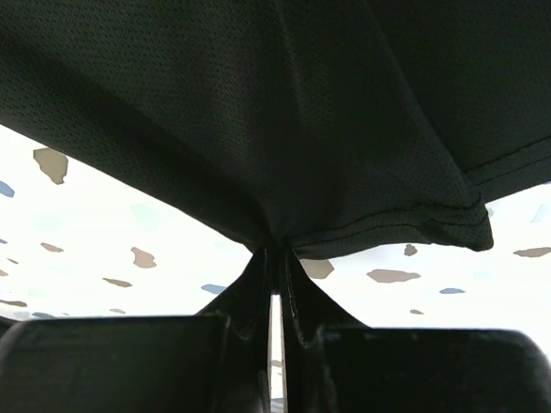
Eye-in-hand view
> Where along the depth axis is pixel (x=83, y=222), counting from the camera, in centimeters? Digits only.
15.3
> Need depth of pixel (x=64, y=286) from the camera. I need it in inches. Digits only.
8.2
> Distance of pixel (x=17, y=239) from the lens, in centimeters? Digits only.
17.0
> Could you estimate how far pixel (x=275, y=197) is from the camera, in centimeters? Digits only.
12.8
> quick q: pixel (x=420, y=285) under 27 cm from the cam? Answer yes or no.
Yes
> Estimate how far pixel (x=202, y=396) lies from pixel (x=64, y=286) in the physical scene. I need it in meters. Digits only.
0.215
